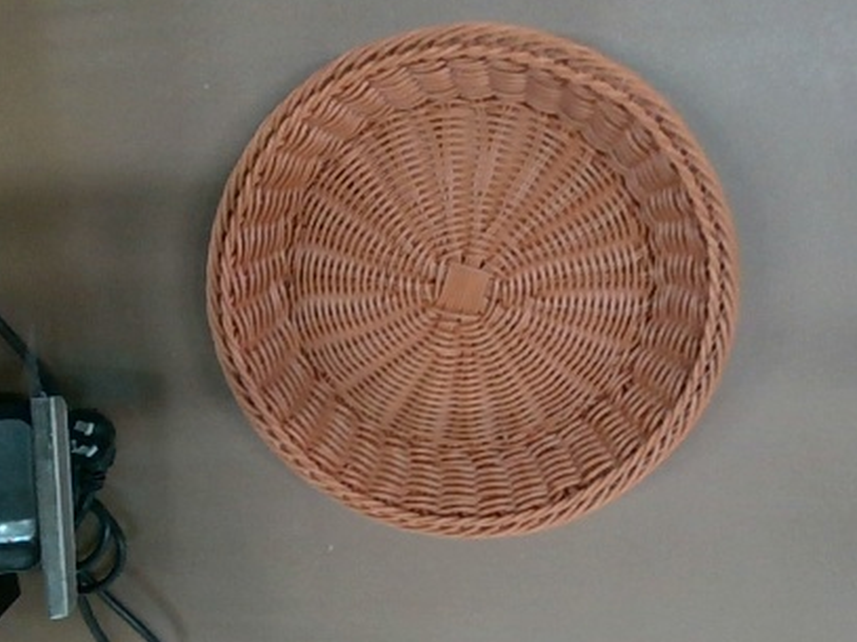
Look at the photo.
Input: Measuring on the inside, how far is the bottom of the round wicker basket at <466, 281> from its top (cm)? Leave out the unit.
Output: 4.3
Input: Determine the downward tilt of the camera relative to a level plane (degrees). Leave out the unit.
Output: 74
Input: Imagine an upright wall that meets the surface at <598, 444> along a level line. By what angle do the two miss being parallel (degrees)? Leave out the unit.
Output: 45
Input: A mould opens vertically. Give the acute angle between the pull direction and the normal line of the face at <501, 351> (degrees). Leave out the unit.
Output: 1
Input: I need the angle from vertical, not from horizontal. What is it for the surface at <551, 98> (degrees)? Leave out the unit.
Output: 30
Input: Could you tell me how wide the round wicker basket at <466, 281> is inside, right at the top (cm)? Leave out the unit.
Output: 27.3
